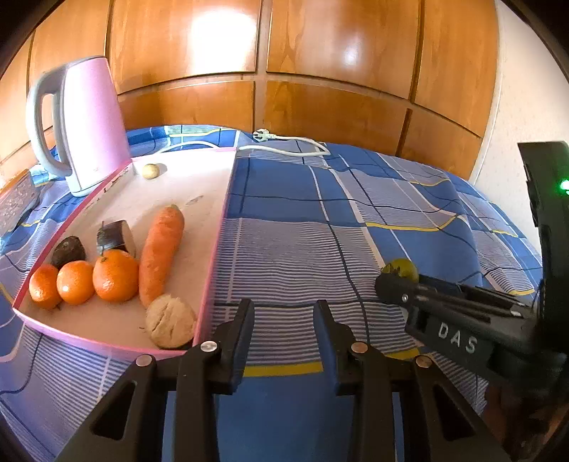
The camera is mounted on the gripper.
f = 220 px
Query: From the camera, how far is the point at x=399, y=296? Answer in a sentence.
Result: Relative to the camera, the point at x=399, y=296 sits at a depth of 12.9 centimeters.
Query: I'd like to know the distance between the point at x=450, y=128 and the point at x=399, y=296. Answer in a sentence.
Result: Measured in 3D, the distance from the point at x=450, y=128 to the point at x=399, y=296 is 65.8 centimeters.
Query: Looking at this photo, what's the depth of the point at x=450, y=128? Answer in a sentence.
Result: The point at x=450, y=128 is at a depth of 43.8 centimeters.
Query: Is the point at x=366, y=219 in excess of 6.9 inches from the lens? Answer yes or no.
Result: yes
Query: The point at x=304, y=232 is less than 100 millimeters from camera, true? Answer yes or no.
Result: no
